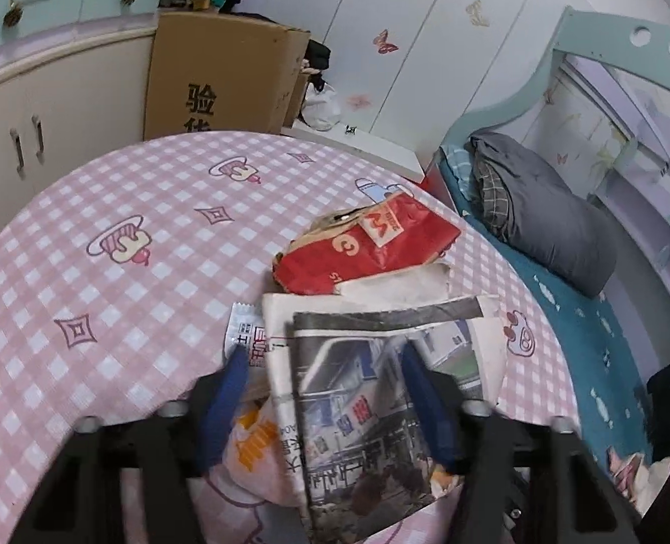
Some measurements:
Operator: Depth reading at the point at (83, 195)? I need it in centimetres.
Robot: 19 cm
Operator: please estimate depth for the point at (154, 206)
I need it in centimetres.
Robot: 22 cm
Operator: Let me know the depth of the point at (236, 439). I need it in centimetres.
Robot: 11 cm
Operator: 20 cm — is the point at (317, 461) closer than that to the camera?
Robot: yep
